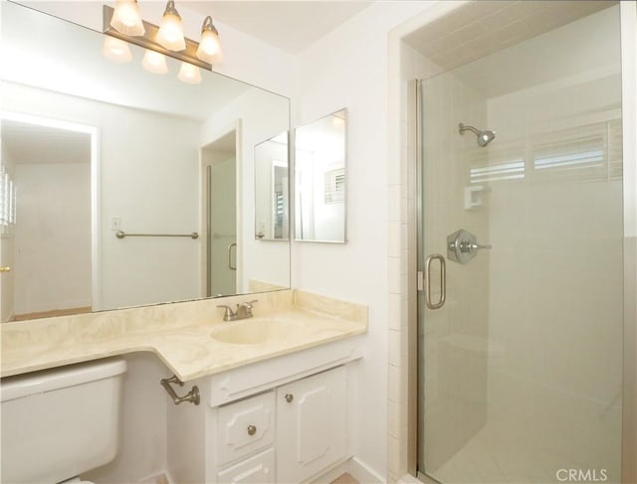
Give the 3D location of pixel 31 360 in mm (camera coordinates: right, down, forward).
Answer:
(-957, 395, 1053)

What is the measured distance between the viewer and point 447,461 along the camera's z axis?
1469 millimetres

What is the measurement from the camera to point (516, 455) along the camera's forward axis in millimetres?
1443

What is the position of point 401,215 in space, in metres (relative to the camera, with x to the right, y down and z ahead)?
(0.36, -0.12, 1.39)

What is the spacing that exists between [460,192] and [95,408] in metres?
1.73

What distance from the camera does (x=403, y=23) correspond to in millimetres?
1347

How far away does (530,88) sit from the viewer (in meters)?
1.35

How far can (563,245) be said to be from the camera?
1.27m

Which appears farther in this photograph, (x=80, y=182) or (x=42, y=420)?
(x=80, y=182)

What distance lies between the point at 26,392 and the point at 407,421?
1426mm

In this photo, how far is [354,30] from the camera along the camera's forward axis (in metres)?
1.55

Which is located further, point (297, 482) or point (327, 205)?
point (327, 205)

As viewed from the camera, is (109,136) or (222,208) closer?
(109,136)

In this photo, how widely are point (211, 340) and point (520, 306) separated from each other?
4.64ft

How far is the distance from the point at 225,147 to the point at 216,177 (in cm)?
17

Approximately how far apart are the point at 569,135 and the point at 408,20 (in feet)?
2.60

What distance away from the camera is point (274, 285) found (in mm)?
1852

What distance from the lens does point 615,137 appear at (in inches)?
41.2

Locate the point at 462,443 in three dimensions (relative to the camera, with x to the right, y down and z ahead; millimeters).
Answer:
(691, 970, 1518)

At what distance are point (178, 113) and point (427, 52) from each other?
122cm

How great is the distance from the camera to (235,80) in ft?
5.46
